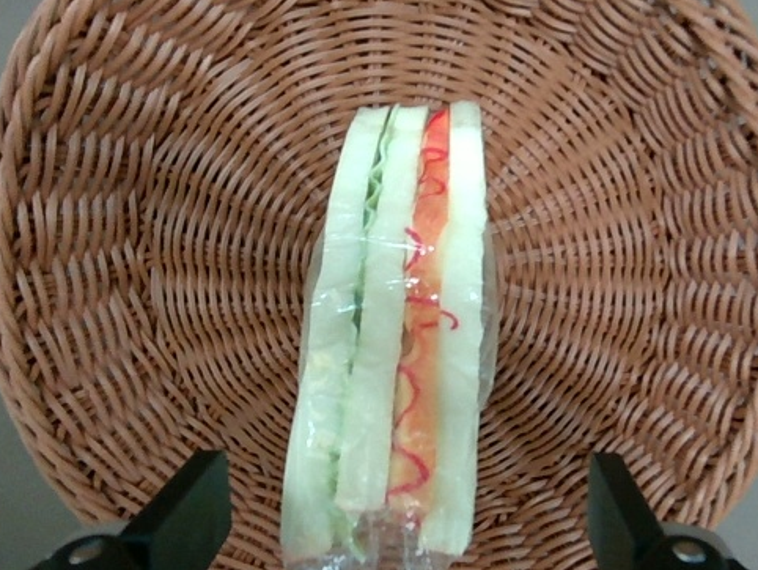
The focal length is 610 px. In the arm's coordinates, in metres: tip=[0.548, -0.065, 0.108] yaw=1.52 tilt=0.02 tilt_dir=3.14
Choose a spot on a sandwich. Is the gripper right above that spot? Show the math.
Sandwich: pixel (398, 400)
Spot straight below the gripper: (413, 462)
Gap right in the image: about -0.004 m
Gap up in the image: about 0.018 m
Image right, in the arm's axes = (cos(yaw), sin(yaw)) = (cos(1.52), sin(1.52)) = (0.051, 0.999)
Image up, in the arm's axes = (-sin(yaw), cos(yaw)) = (-0.999, 0.051)
Move = gap right * image right + gap up * image up = -0.004 * (0.051, 0.999) + 0.018 * (-0.999, 0.051) = (-0.018, -0.003) m
New position = tip + move = (0.548, -0.065) + (-0.018, -0.003) = (0.530, -0.068) m
Length of the move = sqrt((-0.018)^2 + (-0.003)^2) = 0.018 m
Lined up (within 0.02 m)? 0.018 < 0.02, so yes
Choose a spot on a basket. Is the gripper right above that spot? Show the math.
Basket: pixel (140, 196)
Spot straight below the gripper: (413, 462)
Gap right in the image: about -0.117 m
Gap up in the image: about 0.069 m
Image right, in the arm's axes = (cos(yaw), sin(yaw)) = (cos(1.52), sin(1.52)) = (0.051, 0.999)
Image up, in the arm's axes = (-sin(yaw), cos(yaw)) = (-0.999, 0.051)
Move = gap right * image right + gap up * image up = -0.117 * (0.051, 0.999) + 0.069 * (-0.999, 0.051) = (-0.075, -0.113) m
New position = tip + move = (0.548, -0.065) + (-0.075, -0.113) = (0.473, -0.178) m
Length of the move = sqrt((-0.075)^2 + (-0.113)^2) = 0.136 m
Lined up (within 0.02 m)? 0.136 >= 0.02, so no
